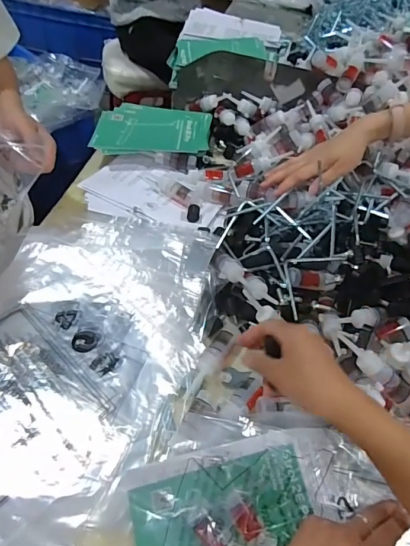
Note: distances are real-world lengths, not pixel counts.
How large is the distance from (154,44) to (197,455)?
1507 mm

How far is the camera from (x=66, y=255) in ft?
1.93

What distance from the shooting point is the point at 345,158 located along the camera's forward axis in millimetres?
594

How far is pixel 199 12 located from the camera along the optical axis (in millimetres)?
1031

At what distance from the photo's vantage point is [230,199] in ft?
2.19

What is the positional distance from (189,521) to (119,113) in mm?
687

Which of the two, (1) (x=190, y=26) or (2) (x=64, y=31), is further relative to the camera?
(2) (x=64, y=31)

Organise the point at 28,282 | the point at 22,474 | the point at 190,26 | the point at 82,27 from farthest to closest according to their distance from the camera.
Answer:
the point at 82,27
the point at 190,26
the point at 28,282
the point at 22,474

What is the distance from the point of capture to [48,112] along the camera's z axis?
1404mm

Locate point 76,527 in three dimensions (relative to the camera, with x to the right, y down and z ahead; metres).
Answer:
(-0.121, 0.240, 0.392)

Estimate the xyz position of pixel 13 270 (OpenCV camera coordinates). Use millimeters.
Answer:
(-262, -3, 571)

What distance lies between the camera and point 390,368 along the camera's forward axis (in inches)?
17.97

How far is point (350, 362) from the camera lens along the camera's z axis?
1.582 ft

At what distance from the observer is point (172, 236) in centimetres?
59.6

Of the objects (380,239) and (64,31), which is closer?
(380,239)

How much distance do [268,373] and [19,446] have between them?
26.6 centimetres

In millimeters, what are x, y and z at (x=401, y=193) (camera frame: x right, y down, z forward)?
(289, -116, 614)

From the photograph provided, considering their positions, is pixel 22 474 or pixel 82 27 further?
pixel 82 27

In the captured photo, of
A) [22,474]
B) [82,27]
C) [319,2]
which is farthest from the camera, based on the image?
[82,27]

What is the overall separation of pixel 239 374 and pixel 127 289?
0.18 m

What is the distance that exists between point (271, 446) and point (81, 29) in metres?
2.35

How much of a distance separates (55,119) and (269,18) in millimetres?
752

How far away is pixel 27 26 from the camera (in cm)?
218.5
